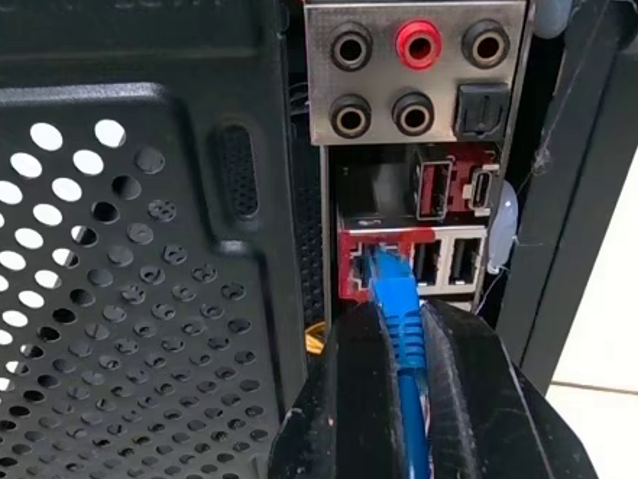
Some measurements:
Checking: how far is the spot at (25,450) from my camera right now, in millimetres? A rough figure will do. Format: JSON
Answer:
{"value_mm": 153}
How far off is the spot at (65,259) from whoever took this picture, in millimetres? A rough figure will do. Format: JSON
Answer:
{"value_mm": 118}
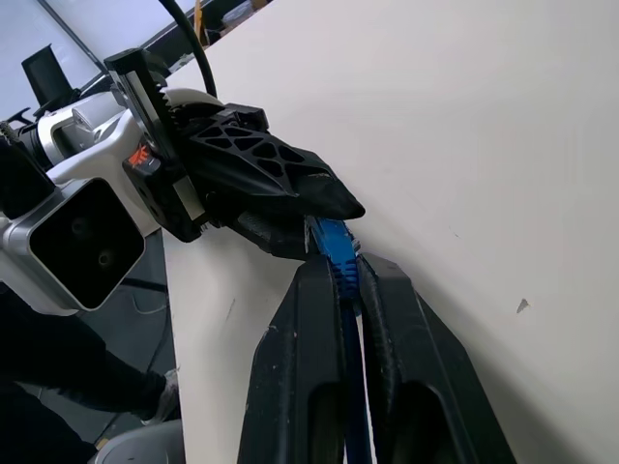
Checking: how far is the spot at (205,449) from my camera right now, in millimetres? A rough figure will do. Format: JSON
Answer:
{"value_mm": 171}
How far off is the spot at (514,342) from whoever took this picture, in millimetres? A rough figure will do. Format: JSON
Answer:
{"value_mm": 138}
